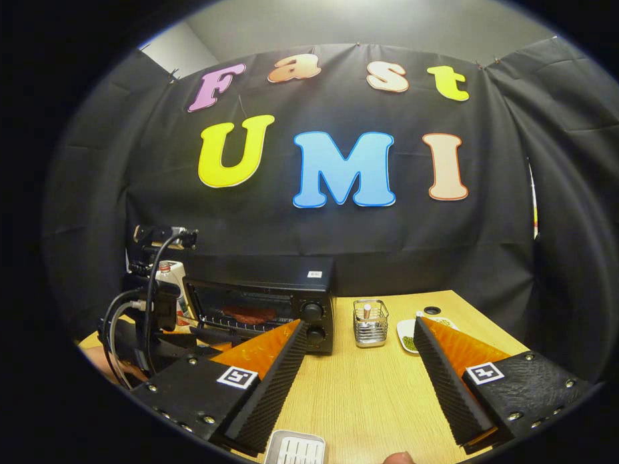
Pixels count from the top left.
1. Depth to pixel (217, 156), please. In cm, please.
73 cm
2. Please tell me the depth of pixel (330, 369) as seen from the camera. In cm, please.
33 cm
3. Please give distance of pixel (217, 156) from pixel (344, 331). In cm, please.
79 cm
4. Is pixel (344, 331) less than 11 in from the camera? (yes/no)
no
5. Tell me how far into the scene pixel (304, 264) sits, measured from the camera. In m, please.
0.53 m
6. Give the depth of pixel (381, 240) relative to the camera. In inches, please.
26 in
